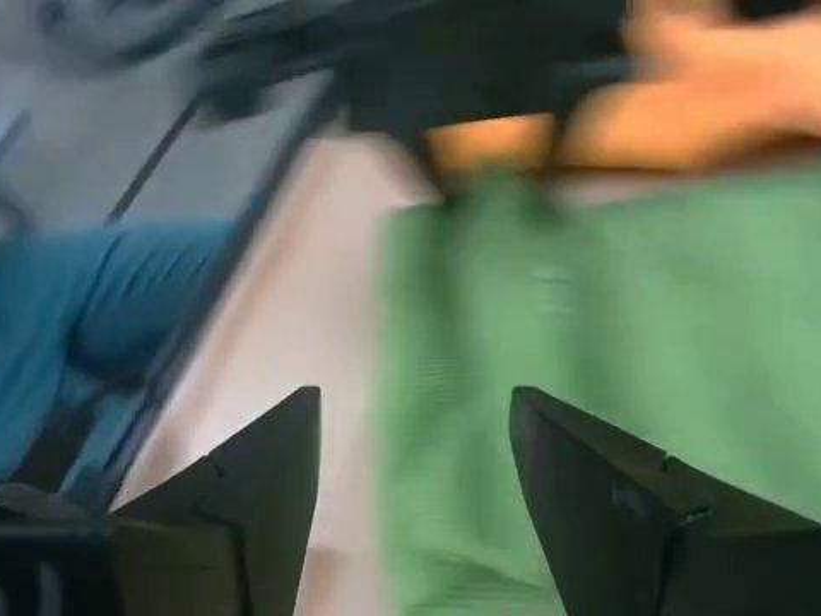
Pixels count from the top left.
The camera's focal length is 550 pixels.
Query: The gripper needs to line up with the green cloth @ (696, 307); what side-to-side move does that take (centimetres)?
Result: 10.6 centimetres to the right
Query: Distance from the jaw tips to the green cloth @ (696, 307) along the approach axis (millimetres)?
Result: 84 millimetres
